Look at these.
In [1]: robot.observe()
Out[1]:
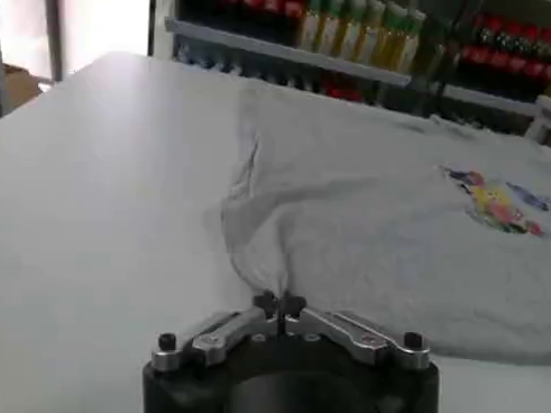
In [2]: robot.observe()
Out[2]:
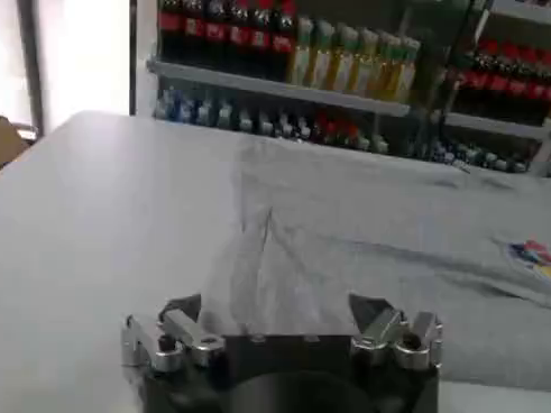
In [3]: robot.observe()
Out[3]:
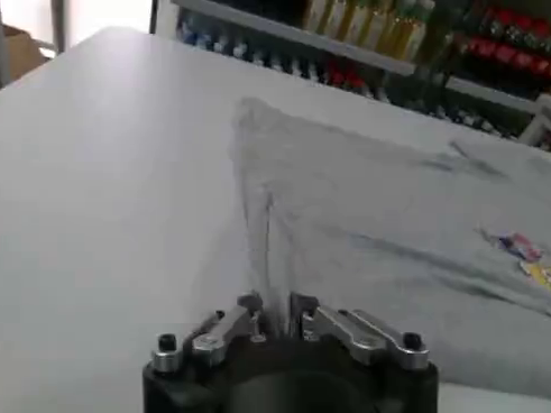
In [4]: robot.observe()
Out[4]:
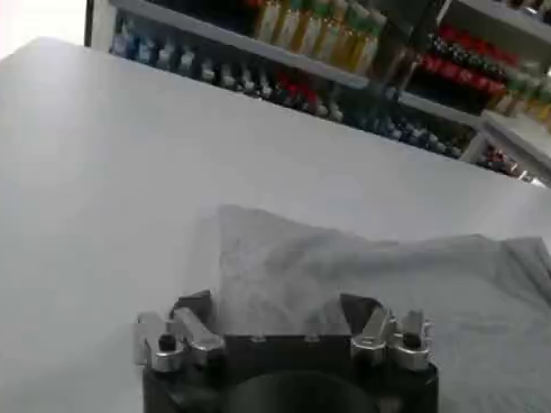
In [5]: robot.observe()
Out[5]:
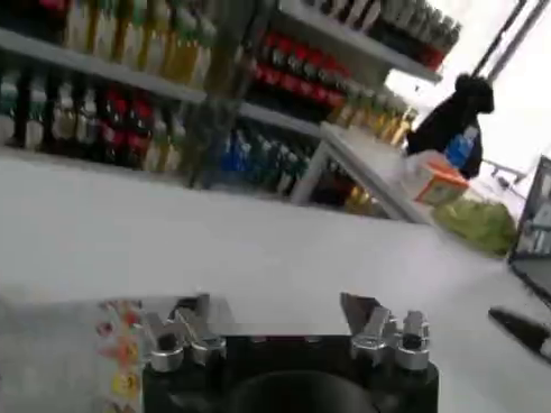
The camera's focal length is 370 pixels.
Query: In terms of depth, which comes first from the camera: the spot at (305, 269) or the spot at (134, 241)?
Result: the spot at (134, 241)
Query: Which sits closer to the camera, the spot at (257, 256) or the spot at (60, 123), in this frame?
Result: the spot at (257, 256)
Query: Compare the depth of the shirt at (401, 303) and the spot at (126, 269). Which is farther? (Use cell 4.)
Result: the shirt at (401, 303)
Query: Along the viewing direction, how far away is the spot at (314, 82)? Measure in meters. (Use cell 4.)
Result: roughly 1.482m
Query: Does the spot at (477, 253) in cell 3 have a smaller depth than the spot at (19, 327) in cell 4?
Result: nope
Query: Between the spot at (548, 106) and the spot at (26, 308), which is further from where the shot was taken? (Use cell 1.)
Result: the spot at (548, 106)
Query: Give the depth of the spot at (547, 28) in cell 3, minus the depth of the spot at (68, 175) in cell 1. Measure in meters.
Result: 1.089m
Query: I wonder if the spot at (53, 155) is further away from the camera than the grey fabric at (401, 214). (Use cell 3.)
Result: nope
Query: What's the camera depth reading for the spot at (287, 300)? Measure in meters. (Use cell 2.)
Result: roughly 0.253m
